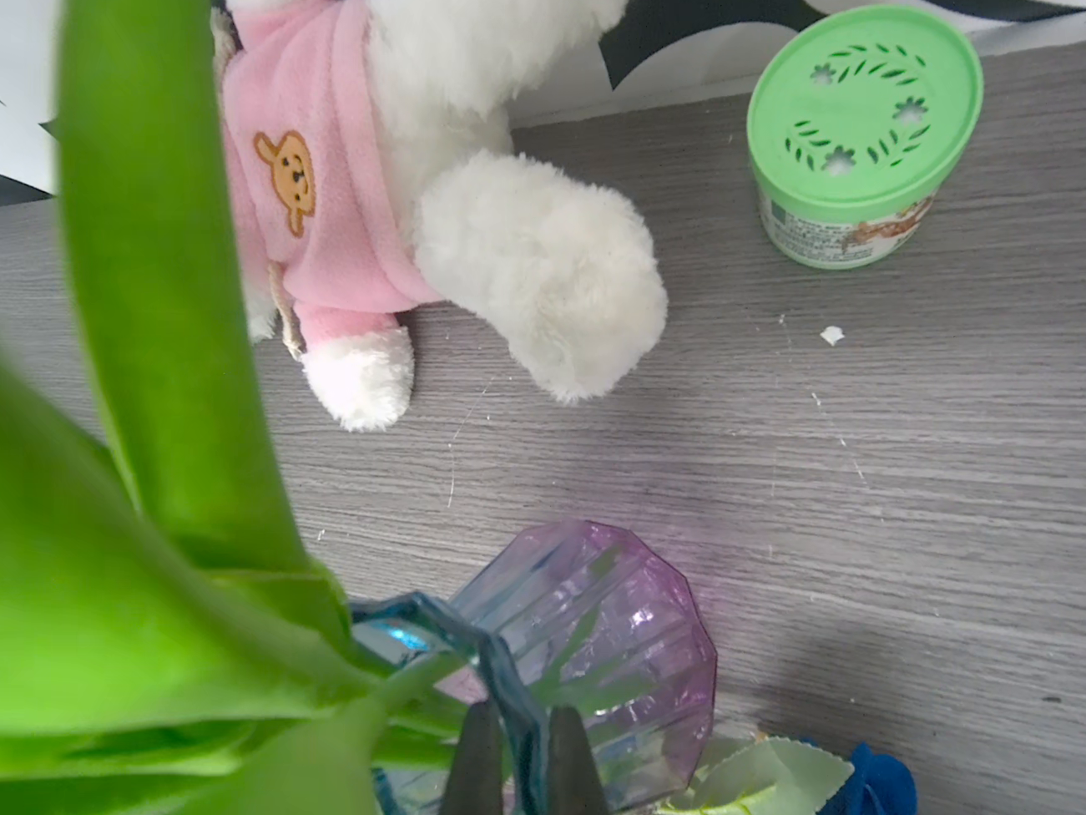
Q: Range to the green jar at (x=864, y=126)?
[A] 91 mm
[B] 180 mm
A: [B]
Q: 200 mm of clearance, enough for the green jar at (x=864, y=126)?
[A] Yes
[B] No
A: [A]
